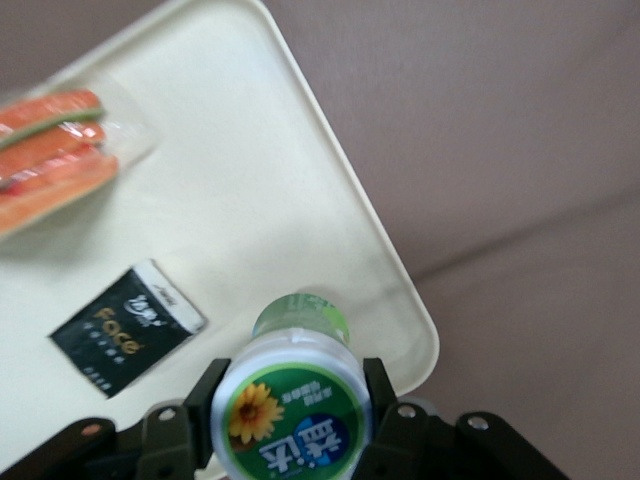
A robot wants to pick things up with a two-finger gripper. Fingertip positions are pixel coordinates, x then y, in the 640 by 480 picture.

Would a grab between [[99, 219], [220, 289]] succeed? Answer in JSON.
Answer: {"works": false, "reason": "slips"}

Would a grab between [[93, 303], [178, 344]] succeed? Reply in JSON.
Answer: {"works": false, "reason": "too_narrow"}

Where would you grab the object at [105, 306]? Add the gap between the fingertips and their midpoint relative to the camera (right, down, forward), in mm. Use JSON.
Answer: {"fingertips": [[95, 278], [175, 369]], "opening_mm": 78, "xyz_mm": [-121, 54, 247]}

